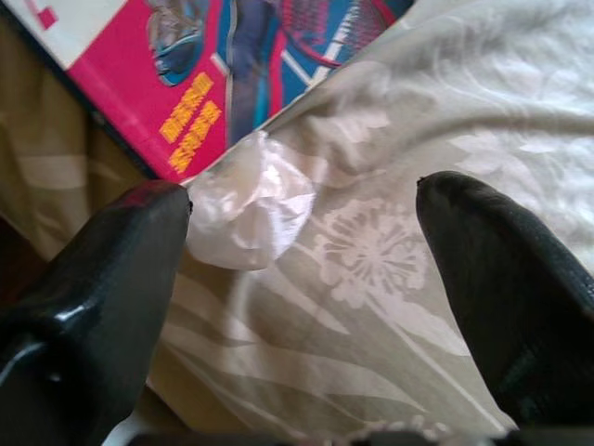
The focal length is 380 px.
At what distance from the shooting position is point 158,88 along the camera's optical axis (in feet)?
0.438

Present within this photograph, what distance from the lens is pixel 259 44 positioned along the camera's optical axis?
5.92 inches

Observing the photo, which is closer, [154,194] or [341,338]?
[154,194]

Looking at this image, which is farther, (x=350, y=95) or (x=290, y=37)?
(x=350, y=95)

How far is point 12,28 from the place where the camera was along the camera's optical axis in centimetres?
12.7

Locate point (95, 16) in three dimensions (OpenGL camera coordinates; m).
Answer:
(-0.069, 0.071, -0.127)

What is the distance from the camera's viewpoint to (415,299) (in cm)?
19.3

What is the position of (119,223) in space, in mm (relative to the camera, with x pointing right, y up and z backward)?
(-32, -1, -68)

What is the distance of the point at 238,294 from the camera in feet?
0.547

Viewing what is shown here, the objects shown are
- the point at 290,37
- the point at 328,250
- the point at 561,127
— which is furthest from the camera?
the point at 561,127

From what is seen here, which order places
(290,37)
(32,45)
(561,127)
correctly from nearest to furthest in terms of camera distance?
(32,45) → (290,37) → (561,127)

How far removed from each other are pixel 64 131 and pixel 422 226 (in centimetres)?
13.0

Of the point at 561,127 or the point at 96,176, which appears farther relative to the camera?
the point at 561,127

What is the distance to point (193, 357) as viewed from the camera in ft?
0.568

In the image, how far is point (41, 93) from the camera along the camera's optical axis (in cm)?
13.3

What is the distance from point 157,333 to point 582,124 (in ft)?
1.000

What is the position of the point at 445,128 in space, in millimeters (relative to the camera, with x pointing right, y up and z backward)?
(85, 52, -208)

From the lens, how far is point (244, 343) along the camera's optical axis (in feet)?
0.572

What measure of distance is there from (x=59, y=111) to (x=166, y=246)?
8.9cm

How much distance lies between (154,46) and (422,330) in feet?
0.589

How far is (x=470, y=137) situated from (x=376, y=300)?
112mm

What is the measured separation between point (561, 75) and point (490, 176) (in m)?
0.104

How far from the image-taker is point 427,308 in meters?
0.196
